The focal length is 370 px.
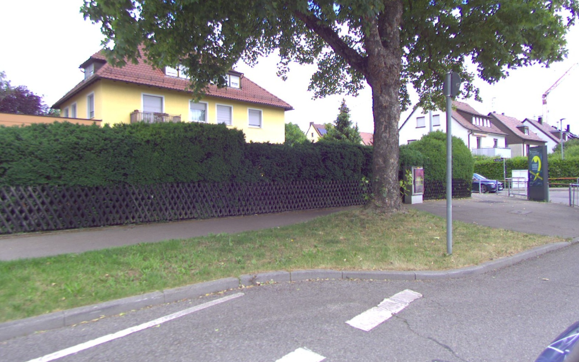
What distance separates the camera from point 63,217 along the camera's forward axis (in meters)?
7.36

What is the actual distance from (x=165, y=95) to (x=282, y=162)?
1375 centimetres

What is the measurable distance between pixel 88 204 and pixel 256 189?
4.43 metres

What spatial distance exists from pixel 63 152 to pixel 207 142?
11.0 ft

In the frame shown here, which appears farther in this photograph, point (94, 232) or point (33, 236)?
point (94, 232)

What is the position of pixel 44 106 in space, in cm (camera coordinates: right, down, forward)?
(-2168, -629, 3080)

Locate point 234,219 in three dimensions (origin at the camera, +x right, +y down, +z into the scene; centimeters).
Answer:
(-142, 95, 932)

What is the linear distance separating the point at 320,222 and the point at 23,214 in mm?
6151

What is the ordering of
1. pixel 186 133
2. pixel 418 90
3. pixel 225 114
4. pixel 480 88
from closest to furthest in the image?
pixel 186 133, pixel 480 88, pixel 418 90, pixel 225 114

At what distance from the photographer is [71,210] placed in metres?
8.81

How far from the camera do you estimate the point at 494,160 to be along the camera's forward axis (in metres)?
36.0

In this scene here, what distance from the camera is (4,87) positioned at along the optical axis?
31481 mm

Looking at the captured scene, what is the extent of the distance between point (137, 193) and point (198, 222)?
1.59m

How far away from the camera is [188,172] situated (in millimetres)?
9132

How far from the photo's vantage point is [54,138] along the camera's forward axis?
734cm

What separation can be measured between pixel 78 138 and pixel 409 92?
11.1 m

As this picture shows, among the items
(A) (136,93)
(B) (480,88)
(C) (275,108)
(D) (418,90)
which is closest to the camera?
(B) (480,88)

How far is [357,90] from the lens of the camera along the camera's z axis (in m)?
14.0

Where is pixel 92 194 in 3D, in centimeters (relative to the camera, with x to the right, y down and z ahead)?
(-441, 29, 793)

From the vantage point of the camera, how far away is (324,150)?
1277cm

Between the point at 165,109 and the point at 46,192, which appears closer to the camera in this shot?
the point at 46,192

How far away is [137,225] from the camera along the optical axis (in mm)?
8095

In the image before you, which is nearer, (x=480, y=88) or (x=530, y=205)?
(x=480, y=88)
